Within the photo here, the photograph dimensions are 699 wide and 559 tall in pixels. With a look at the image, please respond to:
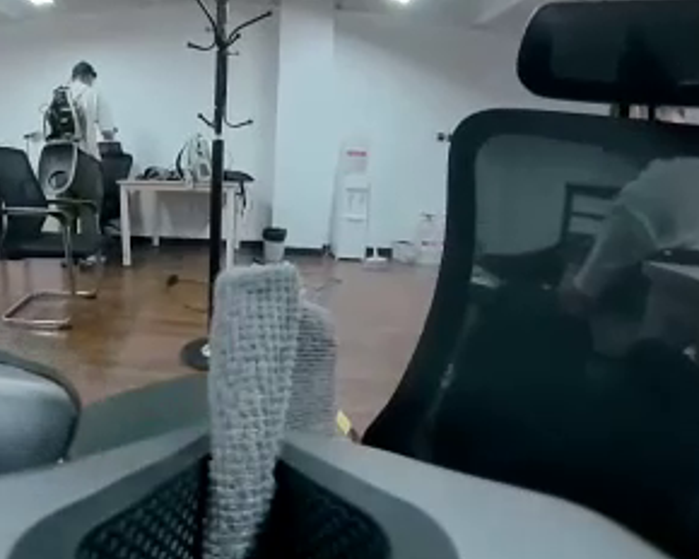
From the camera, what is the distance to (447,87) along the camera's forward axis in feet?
12.050

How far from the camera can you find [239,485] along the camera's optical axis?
0.077 metres

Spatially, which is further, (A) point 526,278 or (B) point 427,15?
(B) point 427,15

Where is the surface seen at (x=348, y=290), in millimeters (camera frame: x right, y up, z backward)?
(-6, -83, -2817)

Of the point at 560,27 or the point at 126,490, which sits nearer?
the point at 126,490

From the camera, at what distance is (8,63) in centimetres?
233.5

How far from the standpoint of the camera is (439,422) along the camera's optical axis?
0.456 meters

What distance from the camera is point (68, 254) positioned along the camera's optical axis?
1.410 meters

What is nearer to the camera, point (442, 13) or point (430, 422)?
point (430, 422)

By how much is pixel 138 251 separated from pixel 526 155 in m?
3.456

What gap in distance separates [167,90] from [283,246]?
194.3 centimetres

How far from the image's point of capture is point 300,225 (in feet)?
11.774

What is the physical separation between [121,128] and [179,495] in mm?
3888

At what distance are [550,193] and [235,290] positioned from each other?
48.4 cm

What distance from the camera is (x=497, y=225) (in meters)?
0.483

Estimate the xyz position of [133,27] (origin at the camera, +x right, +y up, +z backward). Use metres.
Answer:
(-2.000, 2.517, -2.667)

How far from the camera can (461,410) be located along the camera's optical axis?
44.7 cm

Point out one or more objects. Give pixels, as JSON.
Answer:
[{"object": "headrest", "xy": [639, 51]}]
